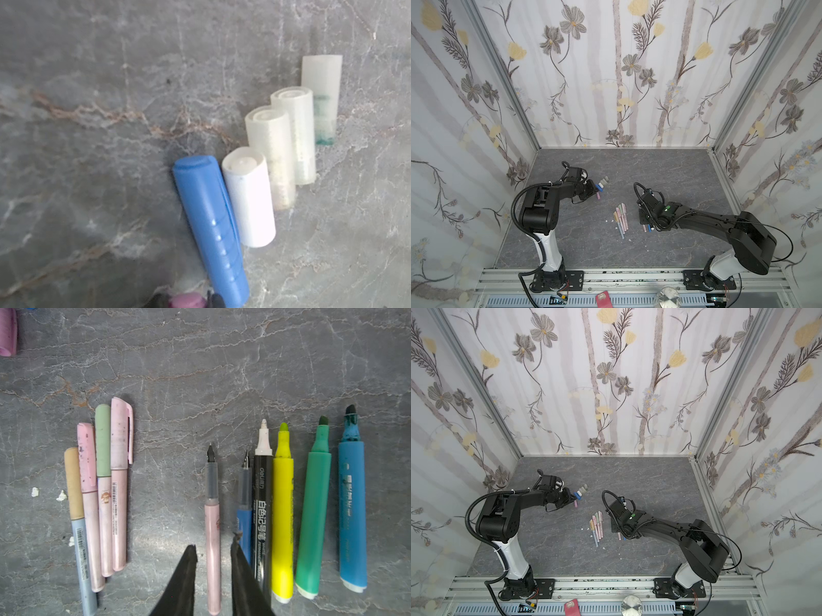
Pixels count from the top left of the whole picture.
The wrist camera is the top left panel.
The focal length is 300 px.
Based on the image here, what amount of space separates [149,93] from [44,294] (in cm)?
5.5

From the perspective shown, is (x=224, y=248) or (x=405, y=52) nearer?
(x=224, y=248)

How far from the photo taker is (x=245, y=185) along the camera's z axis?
0.327 ft

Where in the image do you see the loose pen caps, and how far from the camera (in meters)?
[268,152], 0.108 meters

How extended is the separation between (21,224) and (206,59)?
0.067m

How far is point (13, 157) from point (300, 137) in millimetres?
95

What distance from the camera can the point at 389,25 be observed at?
189mm

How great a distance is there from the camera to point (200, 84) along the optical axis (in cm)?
9.4

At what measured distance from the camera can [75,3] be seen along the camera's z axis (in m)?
0.065

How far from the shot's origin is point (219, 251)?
9.8 cm

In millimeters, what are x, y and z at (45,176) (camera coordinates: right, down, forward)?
(-38, 5, 68)

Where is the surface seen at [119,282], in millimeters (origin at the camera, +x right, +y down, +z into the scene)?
(-26, 35, 87)

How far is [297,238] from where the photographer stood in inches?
6.18

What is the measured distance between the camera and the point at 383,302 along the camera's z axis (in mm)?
295

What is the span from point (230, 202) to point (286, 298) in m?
0.085

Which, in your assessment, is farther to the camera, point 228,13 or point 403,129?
point 403,129

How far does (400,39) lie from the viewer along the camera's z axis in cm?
20.6

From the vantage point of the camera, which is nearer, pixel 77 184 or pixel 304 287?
pixel 77 184
